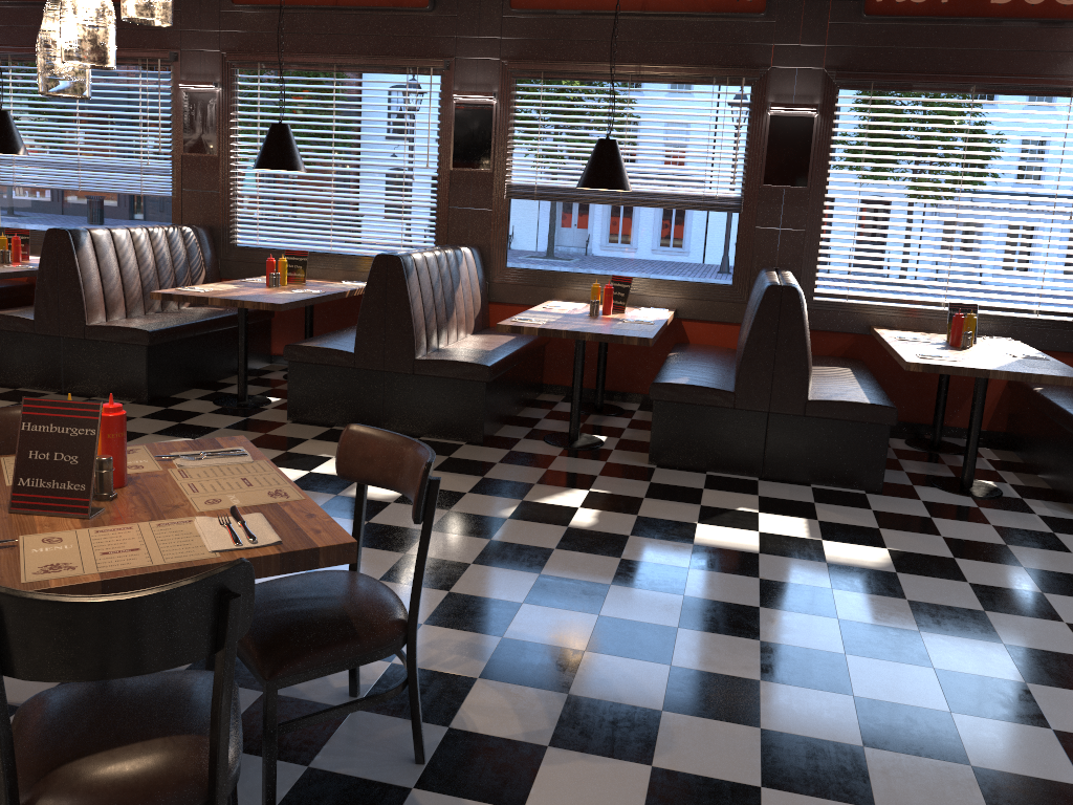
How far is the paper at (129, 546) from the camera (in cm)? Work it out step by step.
Edge pixels: (20, 560), (202, 537)
Physical size ~ 38.8 cm
Size in pixels = sqrt((202 - 20)**2 + (560 - 537)**2) = 183 px
Focal length ~ 930 px
Depth = focal length * physical size / size in pixels = 930 * 38.8 / 183 = 197.2 cm
